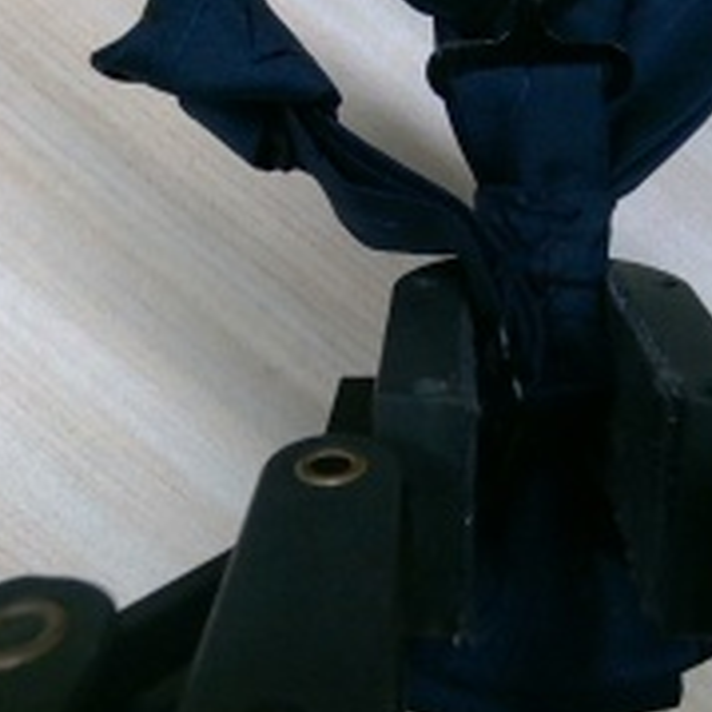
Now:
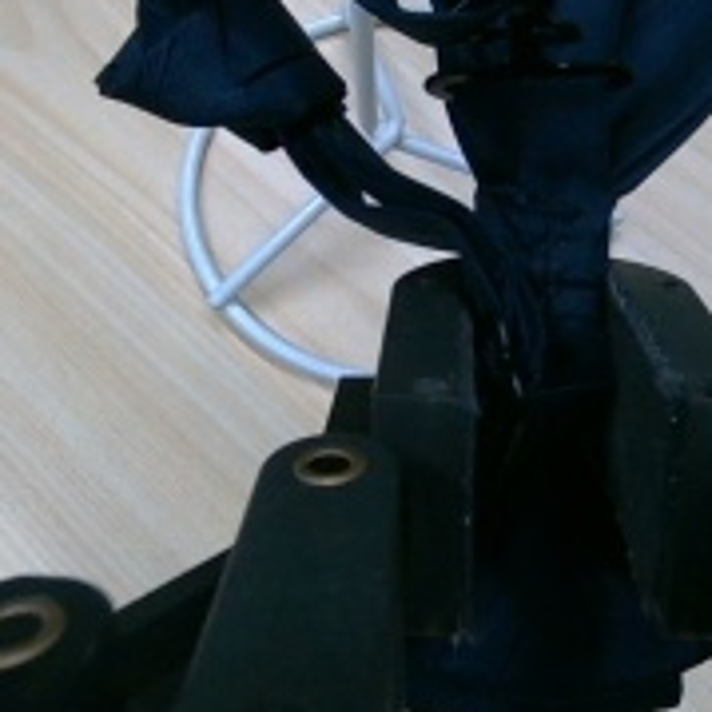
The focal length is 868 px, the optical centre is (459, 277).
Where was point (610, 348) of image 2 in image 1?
on the gripper
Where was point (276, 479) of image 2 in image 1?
on the gripper
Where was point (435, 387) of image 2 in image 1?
on the gripper
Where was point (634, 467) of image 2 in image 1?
on the gripper
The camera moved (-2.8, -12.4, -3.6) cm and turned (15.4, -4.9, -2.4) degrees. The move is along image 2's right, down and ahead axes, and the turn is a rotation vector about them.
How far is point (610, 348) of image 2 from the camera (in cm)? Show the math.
Match in image 1: it moves with the camera, so can't triangulate
Depth ≈ 9.2 cm
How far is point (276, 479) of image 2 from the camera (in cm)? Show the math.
Match in image 1: it moves with the camera, so can't triangulate
Depth ≈ 6.9 cm
